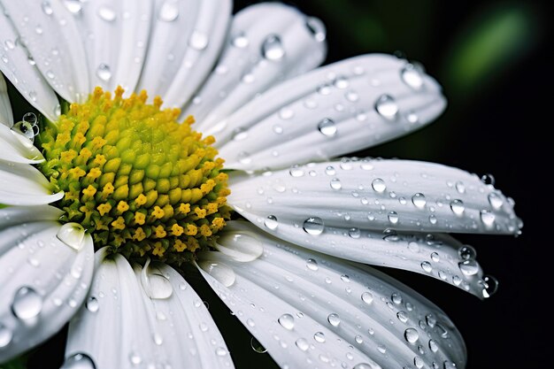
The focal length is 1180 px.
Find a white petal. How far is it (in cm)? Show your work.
Pixel: (330, 114)
Edge pixels: (217, 144), (436, 84)
Size in pixels = sqrt((436 - 217)^2 + (144 - 84)^2) = 227 px
Physical size: about 2.0 cm
Distance = focal length * physical size / size in pixels = 1180 * 2.0 / 227 = 10.4 cm
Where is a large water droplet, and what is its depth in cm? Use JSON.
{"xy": [219, 272], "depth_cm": 9.0}
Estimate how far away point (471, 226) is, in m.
0.095
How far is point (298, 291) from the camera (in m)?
0.088
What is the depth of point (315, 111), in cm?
10.2
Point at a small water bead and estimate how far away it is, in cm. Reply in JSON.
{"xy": [26, 303], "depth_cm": 7.5}
